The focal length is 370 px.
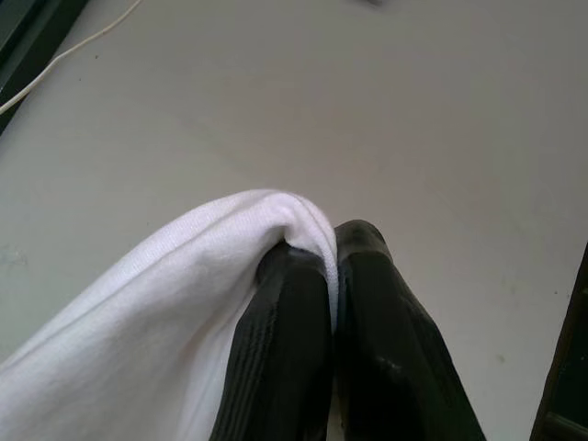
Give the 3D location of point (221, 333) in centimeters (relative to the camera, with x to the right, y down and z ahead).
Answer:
(-1.6, 2.5, 7.9)

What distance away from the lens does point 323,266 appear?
7.2 centimetres

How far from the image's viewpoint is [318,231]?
0.250ft

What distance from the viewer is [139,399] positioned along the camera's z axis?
3.02 inches

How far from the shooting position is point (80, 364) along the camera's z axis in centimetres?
6.6

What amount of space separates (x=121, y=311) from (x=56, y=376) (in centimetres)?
1.4

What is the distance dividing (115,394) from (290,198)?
0.053 metres

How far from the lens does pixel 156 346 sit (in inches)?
2.94

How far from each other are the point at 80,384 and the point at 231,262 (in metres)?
0.035

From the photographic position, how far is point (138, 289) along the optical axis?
7.1 centimetres

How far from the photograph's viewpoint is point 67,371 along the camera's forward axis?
65 millimetres

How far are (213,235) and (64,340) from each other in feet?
0.106

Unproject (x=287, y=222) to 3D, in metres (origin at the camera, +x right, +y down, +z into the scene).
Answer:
(-0.002, 0.001, 0.078)

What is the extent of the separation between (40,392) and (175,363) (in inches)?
0.93

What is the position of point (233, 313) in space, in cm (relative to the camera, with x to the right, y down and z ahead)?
(-1.3, 2.1, 7.9)

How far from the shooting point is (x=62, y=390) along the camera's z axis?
65mm

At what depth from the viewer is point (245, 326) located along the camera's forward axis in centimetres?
6.2
